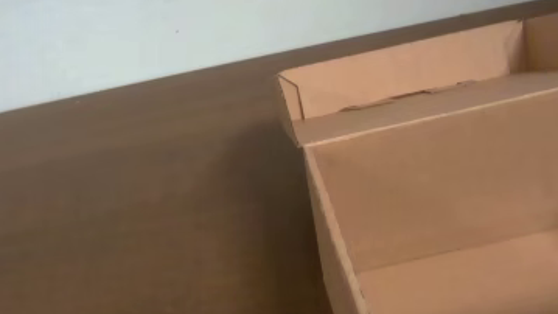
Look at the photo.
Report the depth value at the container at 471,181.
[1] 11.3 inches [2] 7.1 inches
1
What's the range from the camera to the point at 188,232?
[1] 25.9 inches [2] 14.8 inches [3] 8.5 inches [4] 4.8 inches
2
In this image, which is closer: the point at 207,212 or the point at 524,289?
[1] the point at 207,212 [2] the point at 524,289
2
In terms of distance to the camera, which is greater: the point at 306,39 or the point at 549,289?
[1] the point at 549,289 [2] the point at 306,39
2
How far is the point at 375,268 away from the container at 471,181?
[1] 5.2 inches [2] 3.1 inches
2
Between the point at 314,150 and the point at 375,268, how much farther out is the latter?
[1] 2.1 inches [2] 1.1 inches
1
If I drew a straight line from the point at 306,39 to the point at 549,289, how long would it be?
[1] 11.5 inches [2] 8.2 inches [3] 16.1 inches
3
